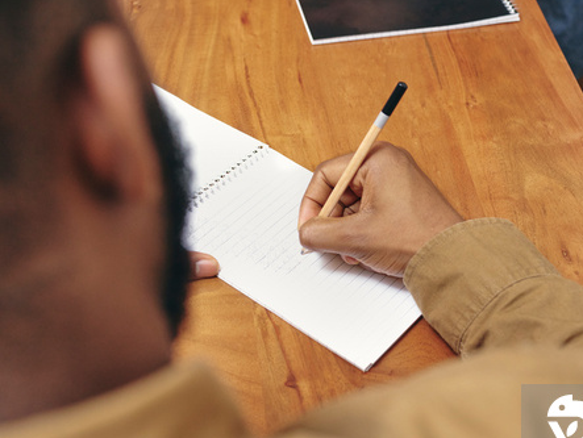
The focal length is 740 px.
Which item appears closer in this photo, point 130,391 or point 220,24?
point 130,391

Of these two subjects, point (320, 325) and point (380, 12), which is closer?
point (320, 325)

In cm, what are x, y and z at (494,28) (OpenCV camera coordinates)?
(25, -23, 89)

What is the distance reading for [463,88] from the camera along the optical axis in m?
0.82

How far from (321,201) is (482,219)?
5.9 inches

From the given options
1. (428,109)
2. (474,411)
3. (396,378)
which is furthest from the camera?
(428,109)

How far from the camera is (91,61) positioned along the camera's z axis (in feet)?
0.91

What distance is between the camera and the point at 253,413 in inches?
22.9

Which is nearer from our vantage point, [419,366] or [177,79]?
[419,366]

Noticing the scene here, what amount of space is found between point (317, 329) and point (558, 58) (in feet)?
1.52

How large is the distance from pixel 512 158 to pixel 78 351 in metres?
0.56

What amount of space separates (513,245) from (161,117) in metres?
0.39

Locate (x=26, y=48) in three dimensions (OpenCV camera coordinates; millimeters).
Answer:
(-92, -59, 258)

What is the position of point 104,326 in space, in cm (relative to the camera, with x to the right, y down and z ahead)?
(-7, 4, 30)

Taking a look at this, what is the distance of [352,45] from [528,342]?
431 millimetres

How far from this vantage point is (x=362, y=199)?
697mm

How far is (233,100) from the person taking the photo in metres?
0.82

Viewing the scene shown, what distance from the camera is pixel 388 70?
84 centimetres

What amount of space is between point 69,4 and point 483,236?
1.52 ft

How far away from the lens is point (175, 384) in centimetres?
30

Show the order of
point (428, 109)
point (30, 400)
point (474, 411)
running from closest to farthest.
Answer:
point (30, 400), point (474, 411), point (428, 109)

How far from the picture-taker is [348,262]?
67cm

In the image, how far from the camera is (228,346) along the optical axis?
62 centimetres
